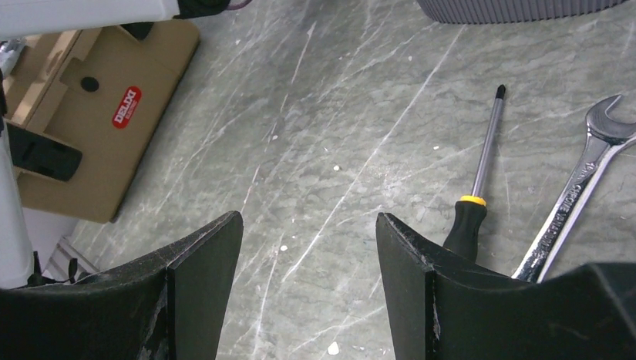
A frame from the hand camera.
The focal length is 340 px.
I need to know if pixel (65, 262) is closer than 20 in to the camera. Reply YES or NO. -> NO
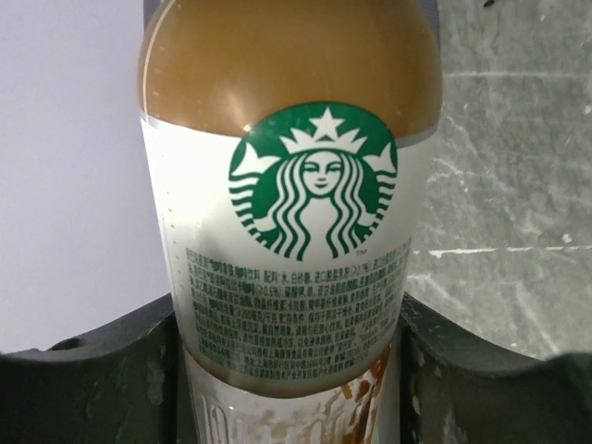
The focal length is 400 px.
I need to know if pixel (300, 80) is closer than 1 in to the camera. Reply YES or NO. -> NO
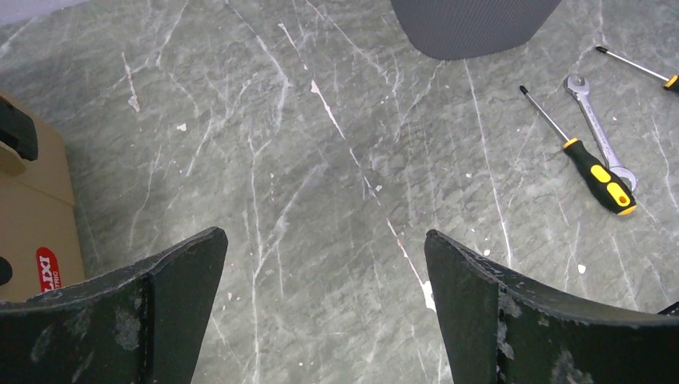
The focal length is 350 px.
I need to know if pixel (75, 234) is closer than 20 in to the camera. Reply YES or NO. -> YES
